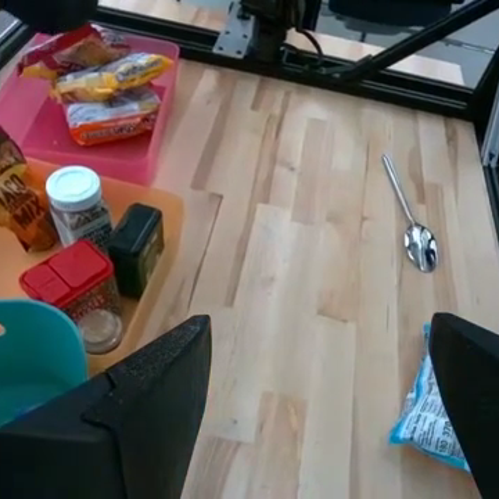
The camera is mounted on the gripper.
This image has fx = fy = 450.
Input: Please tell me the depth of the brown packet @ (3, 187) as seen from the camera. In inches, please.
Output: It's about 16 in away.
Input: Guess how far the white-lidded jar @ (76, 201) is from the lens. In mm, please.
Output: Close to 384 mm.
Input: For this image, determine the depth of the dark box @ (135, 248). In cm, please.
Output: The camera is 39 cm from the dark box @ (135, 248).
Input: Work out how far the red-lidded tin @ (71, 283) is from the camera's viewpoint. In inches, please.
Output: That's 14 in.
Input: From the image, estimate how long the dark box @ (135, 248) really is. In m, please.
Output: 0.08 m end to end.
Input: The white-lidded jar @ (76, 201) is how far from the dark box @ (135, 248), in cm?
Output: Best guess: 6 cm.
